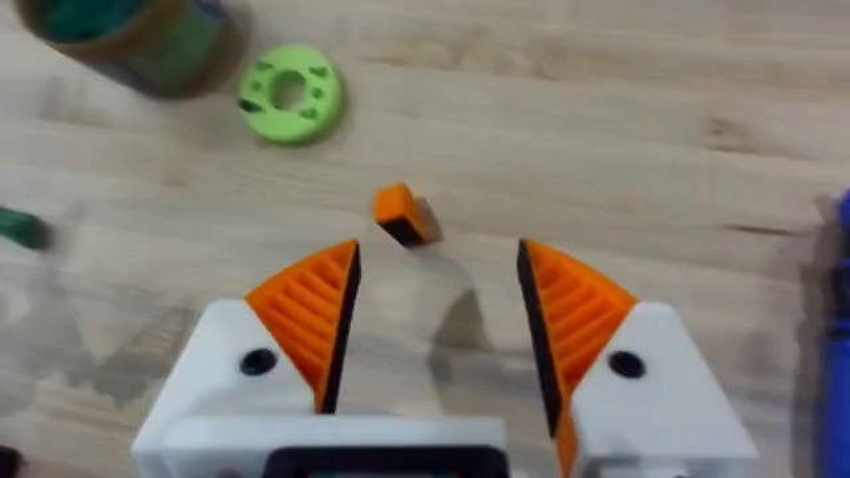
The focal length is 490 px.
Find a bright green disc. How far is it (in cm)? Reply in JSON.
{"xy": [294, 125], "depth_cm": 42.3}
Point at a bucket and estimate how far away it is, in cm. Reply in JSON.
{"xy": [149, 40], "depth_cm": 38.4}
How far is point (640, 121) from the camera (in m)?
0.399
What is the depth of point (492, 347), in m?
0.372
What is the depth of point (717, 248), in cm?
36.5
